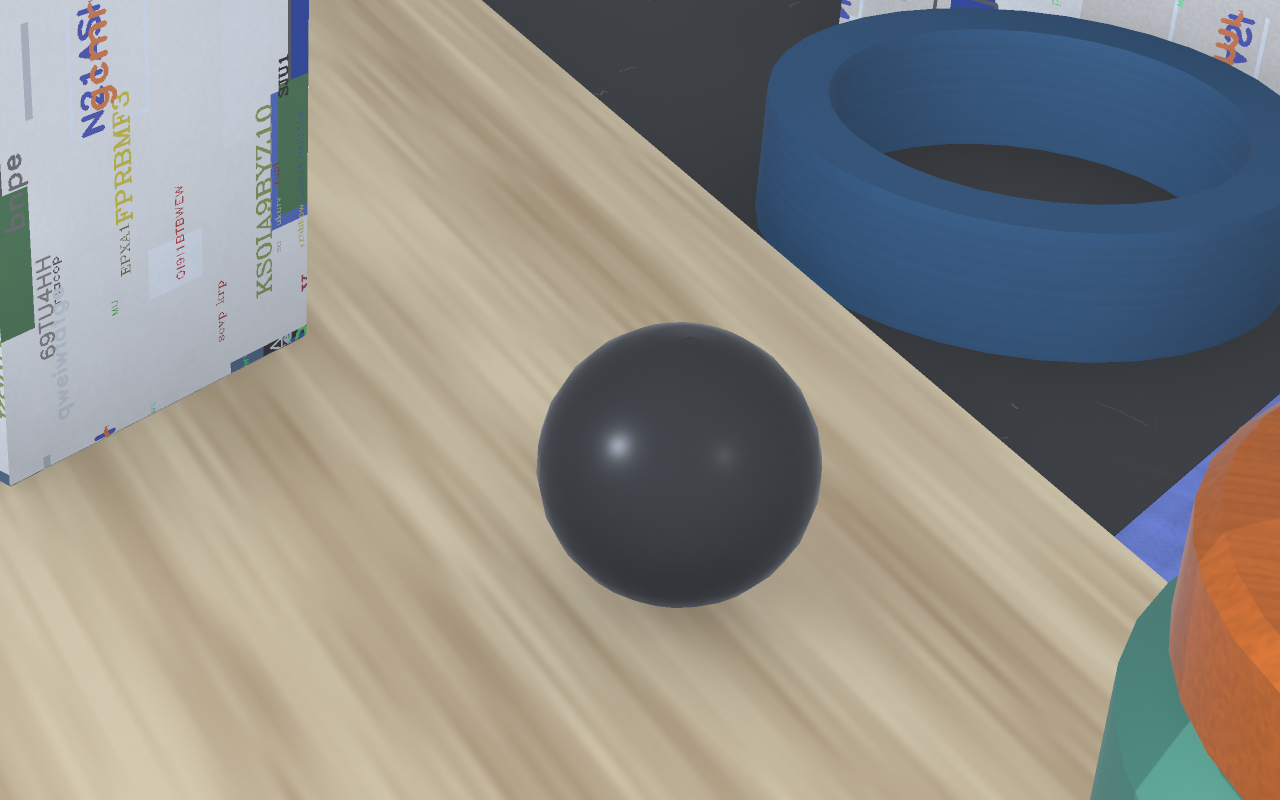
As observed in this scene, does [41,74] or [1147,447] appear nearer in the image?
[41,74]

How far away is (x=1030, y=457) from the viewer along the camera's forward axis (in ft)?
1.30

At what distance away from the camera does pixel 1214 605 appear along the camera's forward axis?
0.650ft

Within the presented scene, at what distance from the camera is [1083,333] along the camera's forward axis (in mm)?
422

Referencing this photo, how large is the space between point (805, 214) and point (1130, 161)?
86 mm

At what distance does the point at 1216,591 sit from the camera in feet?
0.65

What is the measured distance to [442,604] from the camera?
0.33 m

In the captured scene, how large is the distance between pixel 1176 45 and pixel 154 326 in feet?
0.72

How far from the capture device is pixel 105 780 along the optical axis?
29.8cm

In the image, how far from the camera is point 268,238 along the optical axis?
0.38 metres

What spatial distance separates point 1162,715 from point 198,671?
0.14 meters

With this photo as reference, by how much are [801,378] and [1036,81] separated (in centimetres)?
12.7

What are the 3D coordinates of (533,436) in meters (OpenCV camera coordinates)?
(-0.016, 0.005, 0.372)

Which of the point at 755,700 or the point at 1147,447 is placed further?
the point at 1147,447

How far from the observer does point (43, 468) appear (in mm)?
353

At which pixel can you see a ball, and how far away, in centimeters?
(679,465), 31.3 centimeters

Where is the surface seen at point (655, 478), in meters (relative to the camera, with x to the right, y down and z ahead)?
(0.002, 0.010, 0.314)

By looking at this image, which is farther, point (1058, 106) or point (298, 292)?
point (1058, 106)
